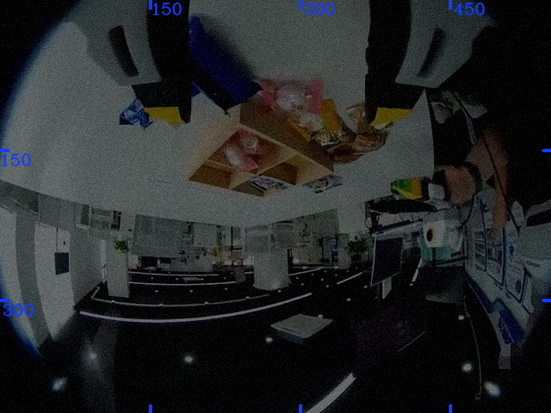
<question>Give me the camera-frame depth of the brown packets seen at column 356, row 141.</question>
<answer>The distance from the camera to the brown packets seen at column 356, row 141 is 0.275 m.</answer>
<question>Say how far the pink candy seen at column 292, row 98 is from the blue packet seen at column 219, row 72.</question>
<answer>The actual distance between the pink candy seen at column 292, row 98 and the blue packet seen at column 219, row 72 is close to 0.090 m.</answer>
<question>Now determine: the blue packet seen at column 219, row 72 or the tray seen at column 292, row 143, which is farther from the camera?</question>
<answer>In this photo, of the blue packet seen at column 219, row 72 and the tray seen at column 292, row 143, the more distant one is the tray.</answer>
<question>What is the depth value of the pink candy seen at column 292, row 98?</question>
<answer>The pink candy seen at column 292, row 98 has a depth from the camera of 0.182 m.</answer>
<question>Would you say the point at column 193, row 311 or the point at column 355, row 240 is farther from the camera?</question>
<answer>Given the point at column 193, row 311 and the point at column 355, row 240, the farther one from the lens is the point at column 193, row 311.</answer>
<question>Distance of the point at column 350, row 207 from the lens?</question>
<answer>The point at column 350, row 207 appears at a camera distance of 2.045 m.</answer>
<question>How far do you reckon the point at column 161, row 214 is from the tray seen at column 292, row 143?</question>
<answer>The distance of the point at column 161, row 214 from the tray seen at column 292, row 143 is about 0.849 m.</answer>
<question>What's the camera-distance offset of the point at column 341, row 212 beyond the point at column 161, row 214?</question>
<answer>Along the optical axis, the point at column 341, row 212 lies beyond the point at column 161, row 214 by 1.343 m.</answer>
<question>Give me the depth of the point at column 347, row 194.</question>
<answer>The point at column 347, row 194 sits 0.612 m from the camera.</answer>
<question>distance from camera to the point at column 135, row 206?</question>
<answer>The estimated depth of the point at column 135, row 206 from the camera is 0.623 m.</answer>
